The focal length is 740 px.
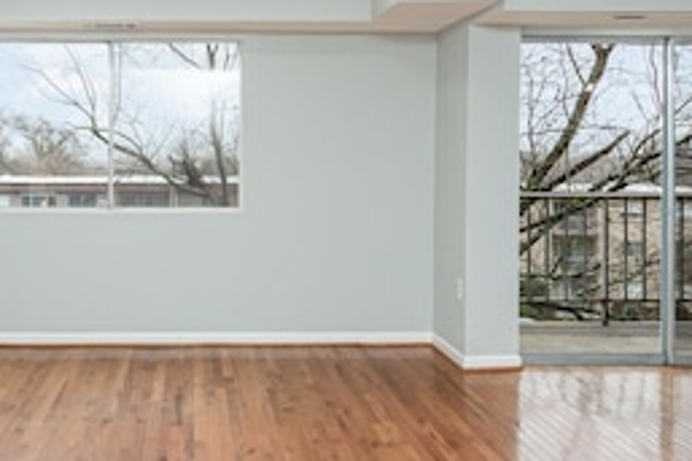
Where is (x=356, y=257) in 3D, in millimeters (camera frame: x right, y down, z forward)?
(24, 161, 5120)

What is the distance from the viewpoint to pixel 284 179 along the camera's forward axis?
497 cm

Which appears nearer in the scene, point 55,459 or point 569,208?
point 55,459

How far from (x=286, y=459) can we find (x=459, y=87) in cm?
253

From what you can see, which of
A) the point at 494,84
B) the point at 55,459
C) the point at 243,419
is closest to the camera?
the point at 55,459

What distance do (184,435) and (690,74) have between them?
12.6 ft

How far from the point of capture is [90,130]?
475 cm

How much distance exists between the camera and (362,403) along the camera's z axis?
4.04 m

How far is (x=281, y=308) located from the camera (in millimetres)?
5048

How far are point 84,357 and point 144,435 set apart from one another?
4.68ft

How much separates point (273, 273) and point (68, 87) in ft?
6.11

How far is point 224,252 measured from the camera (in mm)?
4937

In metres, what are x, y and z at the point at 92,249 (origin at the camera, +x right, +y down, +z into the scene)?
(-1.70, 0.13, 4.76)

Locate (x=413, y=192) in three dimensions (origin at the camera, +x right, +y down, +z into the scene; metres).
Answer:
(0.40, -0.27, 5.16)

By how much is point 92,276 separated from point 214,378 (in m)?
1.17

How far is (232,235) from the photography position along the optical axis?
16.2 feet

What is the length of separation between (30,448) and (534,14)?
11.0 feet

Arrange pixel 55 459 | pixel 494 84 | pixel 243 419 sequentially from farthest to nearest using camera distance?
pixel 494 84 > pixel 243 419 > pixel 55 459

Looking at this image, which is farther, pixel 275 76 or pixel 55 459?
pixel 275 76

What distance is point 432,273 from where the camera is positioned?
17.2 feet

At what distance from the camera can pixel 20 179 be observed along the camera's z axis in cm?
467

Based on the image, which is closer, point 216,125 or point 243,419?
point 243,419

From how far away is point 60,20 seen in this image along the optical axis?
417 centimetres
